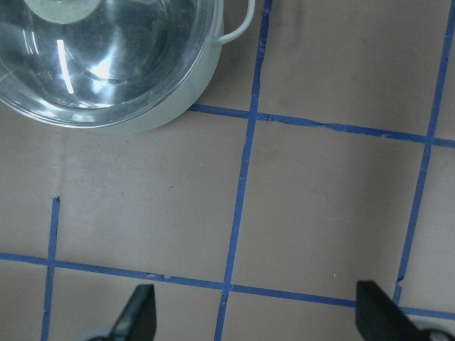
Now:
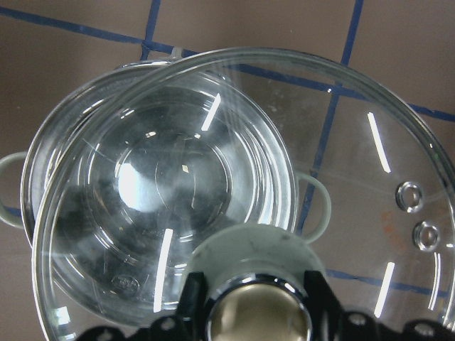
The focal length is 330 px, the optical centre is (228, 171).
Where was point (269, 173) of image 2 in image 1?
out of view
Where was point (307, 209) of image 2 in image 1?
[263, 53]
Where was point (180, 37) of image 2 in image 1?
out of view
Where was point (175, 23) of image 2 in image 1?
out of view
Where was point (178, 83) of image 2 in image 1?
out of view
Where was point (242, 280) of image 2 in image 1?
out of view
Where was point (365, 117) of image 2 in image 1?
out of view
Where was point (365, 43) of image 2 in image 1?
out of view
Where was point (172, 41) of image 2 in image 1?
out of view
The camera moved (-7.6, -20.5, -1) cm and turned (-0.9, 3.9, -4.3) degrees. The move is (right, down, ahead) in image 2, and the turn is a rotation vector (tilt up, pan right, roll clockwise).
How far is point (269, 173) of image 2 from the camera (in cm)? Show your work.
In image 1: out of view, so can't triangulate
Estimated depth ≈ 29.2 cm
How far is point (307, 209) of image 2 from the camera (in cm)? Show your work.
In image 1: (263, 53)
Lens distortion: small
Without the rotation = (263, 53) rotated by (0.9, -3.9, 4.3) degrees = (249, 50)
Shift in y = 50 - 209 = -159 px
Pixels from centre = 50 - 171 = -121 px
Depth = (focal length · move down - pixels from centre · move ahead) / shift = (330 · (-20.5) - (-121) · (-1)) / (-159) = (-6765 - 121) / (-159) = -6886 / (-159) = 43.3 cm
